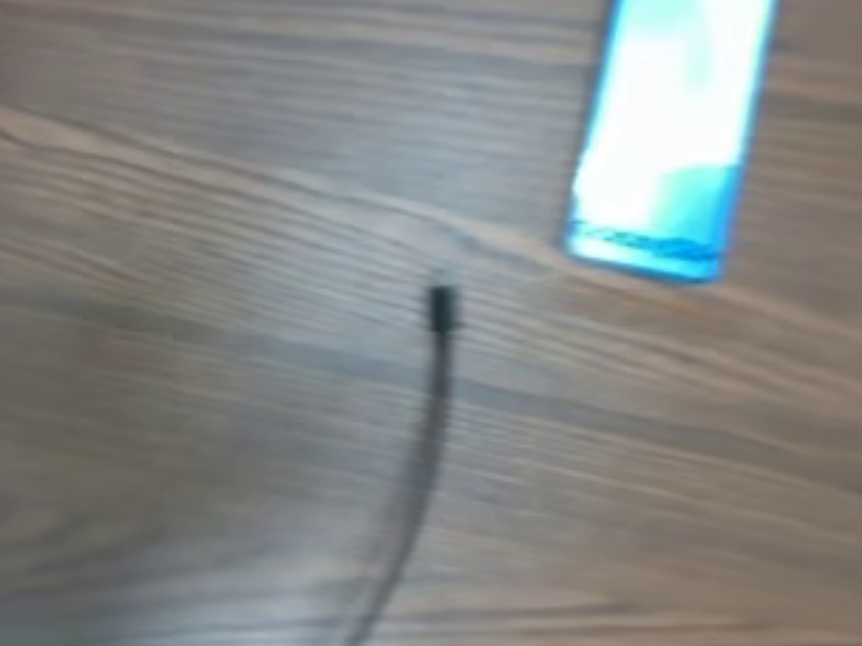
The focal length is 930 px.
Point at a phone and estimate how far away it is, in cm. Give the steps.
Location: (656, 185)
Edges: (596, 84), (752, 116)
Size in the image = √((752 − 596)² + (116 − 84)²) = 159 px
Actual size ≈ 7.6 cm
Distance = focal length × actual size ÷ size in the image = 930 × 7.6 ÷ 159 = 44.5 cm
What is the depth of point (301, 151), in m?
0.399
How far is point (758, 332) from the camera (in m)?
0.452
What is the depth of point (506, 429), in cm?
43.0
